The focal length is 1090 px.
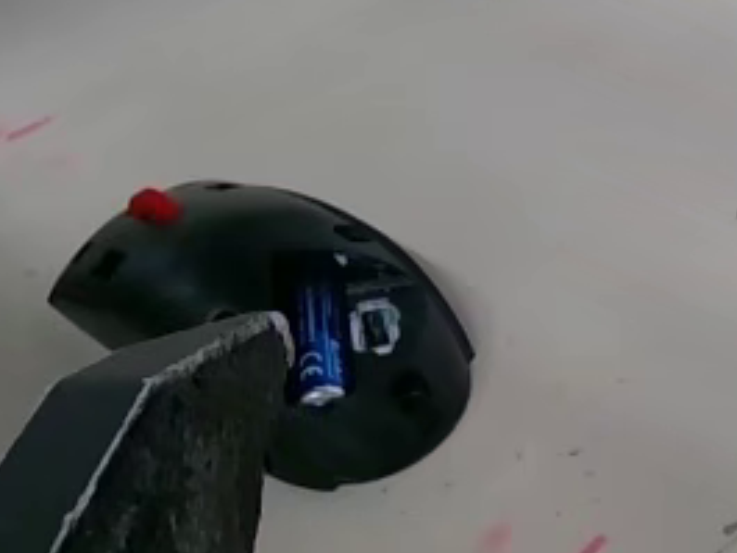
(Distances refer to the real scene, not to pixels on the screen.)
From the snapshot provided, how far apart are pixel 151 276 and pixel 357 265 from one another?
47 mm

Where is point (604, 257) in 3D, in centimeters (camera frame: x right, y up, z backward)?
(6.2, 0.5, -27.9)

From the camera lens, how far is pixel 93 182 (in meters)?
0.33

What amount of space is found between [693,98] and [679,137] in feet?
0.07

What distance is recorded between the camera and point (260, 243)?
255mm

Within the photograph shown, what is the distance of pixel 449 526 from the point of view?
22.8 cm

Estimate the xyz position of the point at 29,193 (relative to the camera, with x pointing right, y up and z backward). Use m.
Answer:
(-0.095, 0.024, -0.327)

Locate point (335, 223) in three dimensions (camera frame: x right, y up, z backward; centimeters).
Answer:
(-0.7, 1.2, -26.1)

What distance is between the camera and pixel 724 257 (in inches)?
10.74

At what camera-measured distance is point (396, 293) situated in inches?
9.81

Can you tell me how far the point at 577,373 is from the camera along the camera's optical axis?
0.830 feet

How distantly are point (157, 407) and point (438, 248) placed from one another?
0.22 metres

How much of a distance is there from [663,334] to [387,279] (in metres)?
0.07

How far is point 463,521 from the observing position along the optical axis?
9.01 inches

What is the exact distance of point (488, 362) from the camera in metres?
0.26

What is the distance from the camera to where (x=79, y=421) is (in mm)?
73
